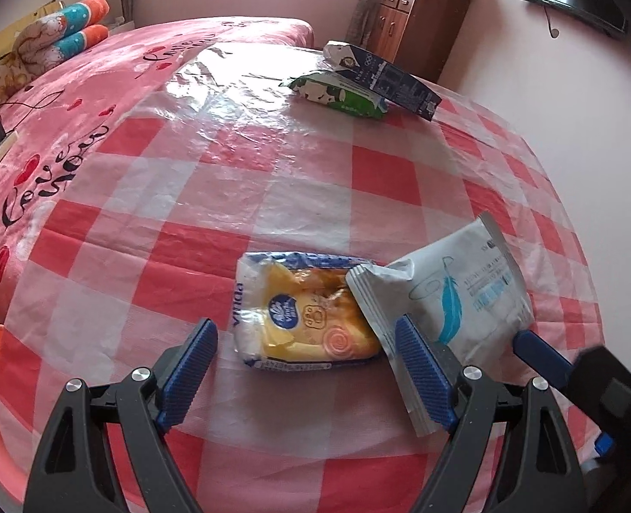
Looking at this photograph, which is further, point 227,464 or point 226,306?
point 226,306

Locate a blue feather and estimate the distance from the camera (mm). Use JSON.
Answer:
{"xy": [451, 308], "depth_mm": 120}

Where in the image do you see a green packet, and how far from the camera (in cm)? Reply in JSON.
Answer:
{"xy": [339, 94], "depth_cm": 22.0}

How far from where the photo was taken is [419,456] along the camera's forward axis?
0.333 feet

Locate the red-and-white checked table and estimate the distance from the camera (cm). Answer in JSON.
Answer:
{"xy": [233, 183], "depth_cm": 16.6}

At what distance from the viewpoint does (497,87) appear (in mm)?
742

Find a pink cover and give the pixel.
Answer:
(73, 111)

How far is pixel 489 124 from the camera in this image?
1.091 feet

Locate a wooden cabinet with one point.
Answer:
(417, 16)

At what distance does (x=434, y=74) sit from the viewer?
118.9 cm

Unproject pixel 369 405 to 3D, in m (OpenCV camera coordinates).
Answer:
(0.027, 0.074, 0.114)

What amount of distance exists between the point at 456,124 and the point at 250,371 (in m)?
0.367

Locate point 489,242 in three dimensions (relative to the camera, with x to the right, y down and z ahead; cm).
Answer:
(12.2, -0.9, 15.5)

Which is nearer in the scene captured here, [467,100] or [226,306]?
[226,306]

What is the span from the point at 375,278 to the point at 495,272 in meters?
0.089

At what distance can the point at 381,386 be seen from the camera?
0.392 feet

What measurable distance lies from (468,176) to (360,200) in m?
0.139

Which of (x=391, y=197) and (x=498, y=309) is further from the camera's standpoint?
(x=391, y=197)

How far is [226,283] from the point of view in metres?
0.132

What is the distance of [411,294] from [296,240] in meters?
0.071

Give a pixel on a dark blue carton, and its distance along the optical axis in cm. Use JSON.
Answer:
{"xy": [387, 76], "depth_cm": 20.8}

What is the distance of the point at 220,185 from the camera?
0.536ft

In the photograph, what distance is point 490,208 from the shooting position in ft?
0.686
